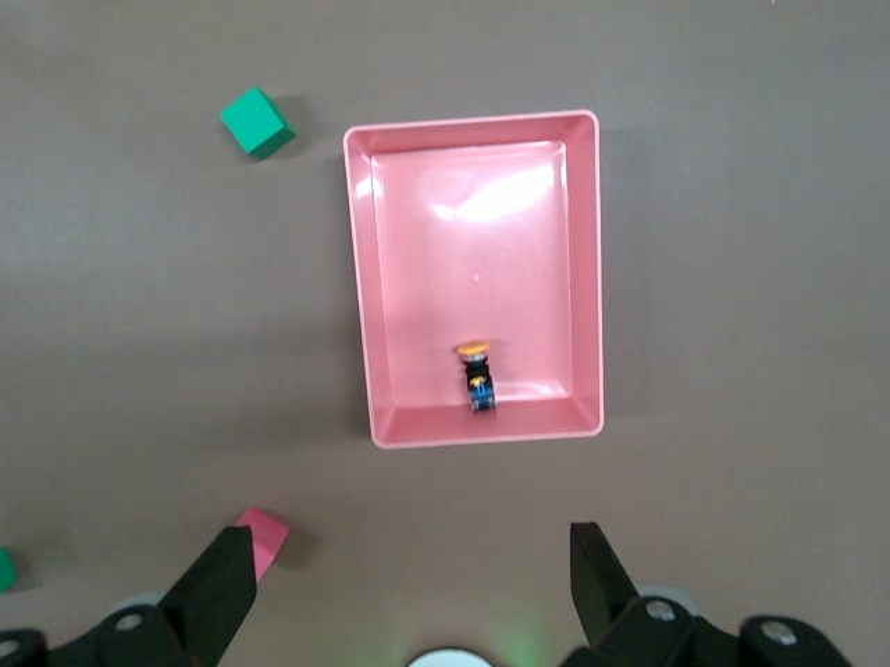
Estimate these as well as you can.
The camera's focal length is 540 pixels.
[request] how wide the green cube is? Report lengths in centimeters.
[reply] 6 cm
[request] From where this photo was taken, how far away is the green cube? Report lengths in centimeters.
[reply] 55 cm
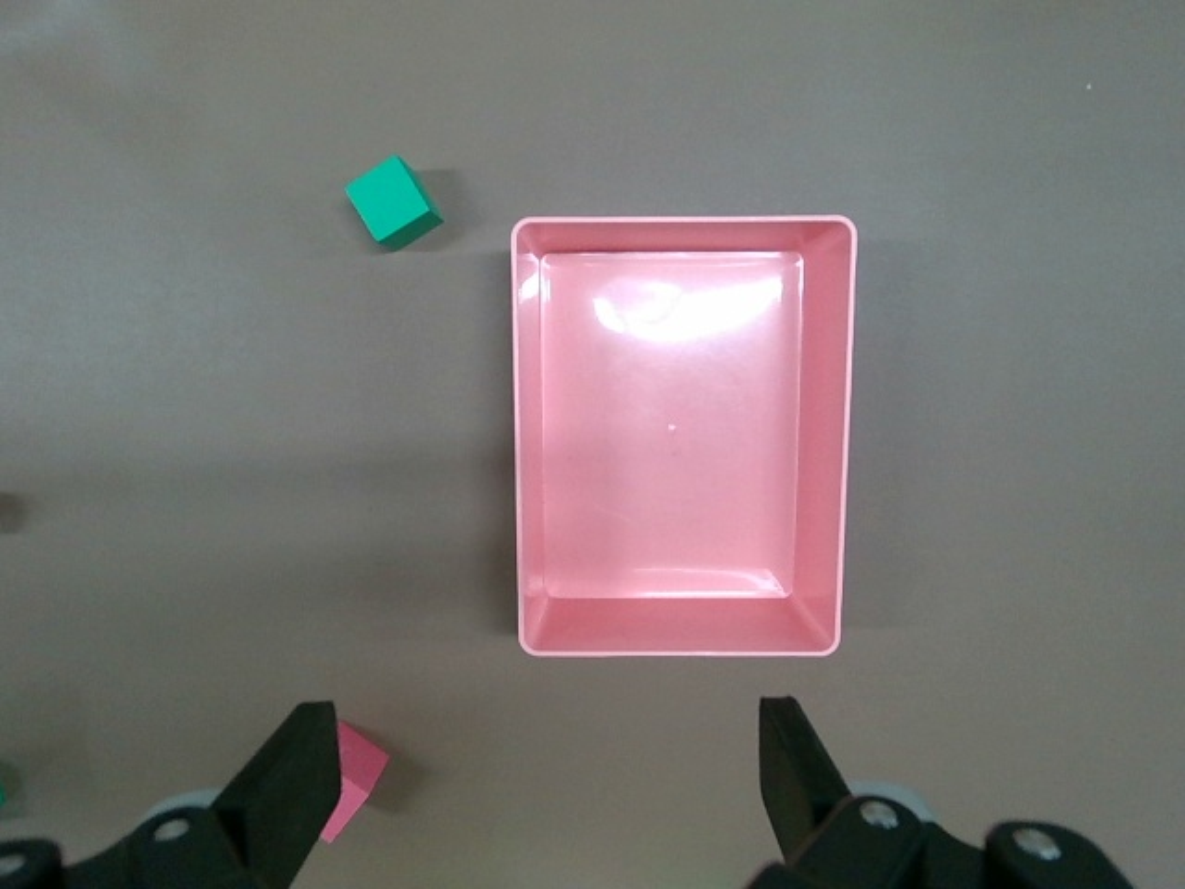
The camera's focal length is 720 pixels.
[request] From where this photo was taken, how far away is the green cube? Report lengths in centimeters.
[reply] 55 cm
